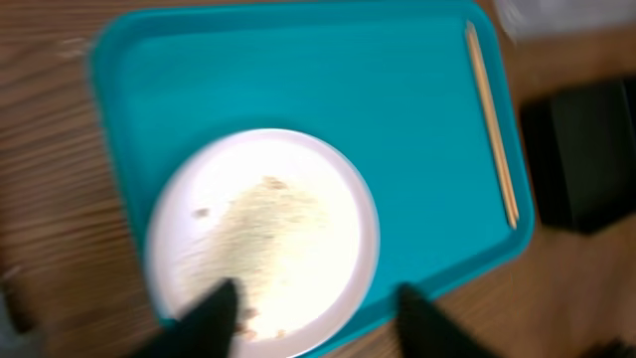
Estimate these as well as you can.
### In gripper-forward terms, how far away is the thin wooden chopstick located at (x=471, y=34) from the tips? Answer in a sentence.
Along where the gripper points, the separation between its tips and the thin wooden chopstick located at (x=471, y=34) is 34.7 centimetres.

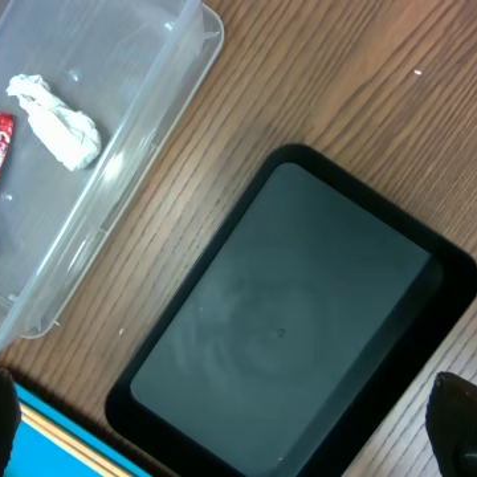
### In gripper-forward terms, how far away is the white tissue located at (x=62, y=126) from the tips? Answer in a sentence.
Along where the gripper points, the separation between its tips and the white tissue located at (x=62, y=126) is 27.0 centimetres.

